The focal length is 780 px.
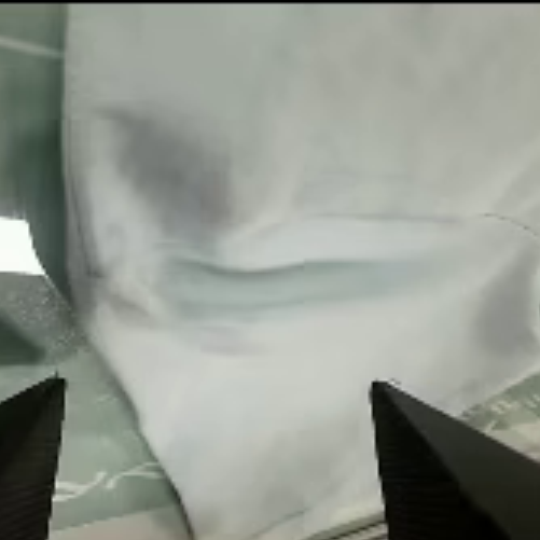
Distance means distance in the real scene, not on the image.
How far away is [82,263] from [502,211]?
149 mm

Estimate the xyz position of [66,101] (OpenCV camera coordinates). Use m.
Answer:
(-0.038, -0.031, 0.143)

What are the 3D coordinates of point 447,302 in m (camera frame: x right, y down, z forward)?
(0.063, 0.012, 0.281)

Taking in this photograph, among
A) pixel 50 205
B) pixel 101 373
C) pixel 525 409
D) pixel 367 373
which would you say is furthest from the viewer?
pixel 525 409

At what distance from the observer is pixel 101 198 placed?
15.9 centimetres

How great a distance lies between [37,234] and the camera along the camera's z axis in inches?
6.30

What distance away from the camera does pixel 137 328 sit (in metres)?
0.192

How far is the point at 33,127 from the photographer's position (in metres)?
0.144

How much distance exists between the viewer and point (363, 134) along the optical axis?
0.193 meters

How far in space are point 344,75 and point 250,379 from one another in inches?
4.01

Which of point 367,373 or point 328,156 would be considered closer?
point 328,156

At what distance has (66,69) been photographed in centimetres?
14.0

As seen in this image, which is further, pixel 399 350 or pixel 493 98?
pixel 399 350

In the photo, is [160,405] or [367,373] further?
[367,373]

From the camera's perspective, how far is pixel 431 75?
194mm

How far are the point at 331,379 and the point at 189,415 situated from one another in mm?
59

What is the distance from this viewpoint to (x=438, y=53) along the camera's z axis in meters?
0.190

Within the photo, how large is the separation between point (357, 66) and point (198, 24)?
0.044 meters

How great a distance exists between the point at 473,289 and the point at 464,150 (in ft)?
0.256

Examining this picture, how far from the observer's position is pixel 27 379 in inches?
7.26

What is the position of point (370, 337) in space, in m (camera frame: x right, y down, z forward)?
(0.034, 0.023, 0.264)

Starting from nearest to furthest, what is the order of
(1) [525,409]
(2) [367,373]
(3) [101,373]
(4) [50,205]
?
1. (4) [50,205]
2. (3) [101,373]
3. (2) [367,373]
4. (1) [525,409]

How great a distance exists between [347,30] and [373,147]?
3.7cm
